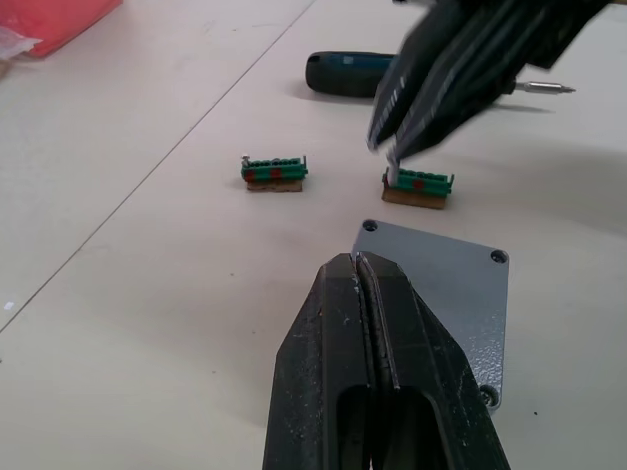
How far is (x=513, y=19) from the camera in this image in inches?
4.59

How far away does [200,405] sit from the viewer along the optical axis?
0.195 meters

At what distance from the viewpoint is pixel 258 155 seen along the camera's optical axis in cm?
31.8

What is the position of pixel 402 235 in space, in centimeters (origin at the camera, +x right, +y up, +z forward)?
(4.4, 0.0, 19.2)

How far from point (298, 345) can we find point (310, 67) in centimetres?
33.6

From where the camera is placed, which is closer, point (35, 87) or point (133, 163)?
point (133, 163)

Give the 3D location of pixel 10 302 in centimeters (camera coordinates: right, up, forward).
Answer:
(-18.5, -4.1, 23.7)

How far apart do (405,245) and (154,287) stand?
154mm

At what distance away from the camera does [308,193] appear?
291mm

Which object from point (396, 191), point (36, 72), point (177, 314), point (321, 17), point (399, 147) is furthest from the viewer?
point (321, 17)

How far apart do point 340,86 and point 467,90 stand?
259 millimetres

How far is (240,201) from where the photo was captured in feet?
0.938

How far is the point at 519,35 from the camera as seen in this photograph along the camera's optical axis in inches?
4.58

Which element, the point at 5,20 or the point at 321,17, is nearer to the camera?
the point at 5,20

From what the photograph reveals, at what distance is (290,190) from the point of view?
0.291 metres

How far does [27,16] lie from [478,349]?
0.498m

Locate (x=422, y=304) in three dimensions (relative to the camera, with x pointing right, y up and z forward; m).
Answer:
(0.020, -0.013, 0.071)

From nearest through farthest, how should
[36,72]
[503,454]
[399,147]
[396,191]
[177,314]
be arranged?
[503,454] → [399,147] → [177,314] → [396,191] → [36,72]

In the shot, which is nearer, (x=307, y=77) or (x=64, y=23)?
(x=307, y=77)

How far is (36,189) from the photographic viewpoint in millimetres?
298

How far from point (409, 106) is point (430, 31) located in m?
0.030

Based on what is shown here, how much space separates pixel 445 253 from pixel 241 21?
0.424 m

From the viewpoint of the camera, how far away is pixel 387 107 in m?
0.126
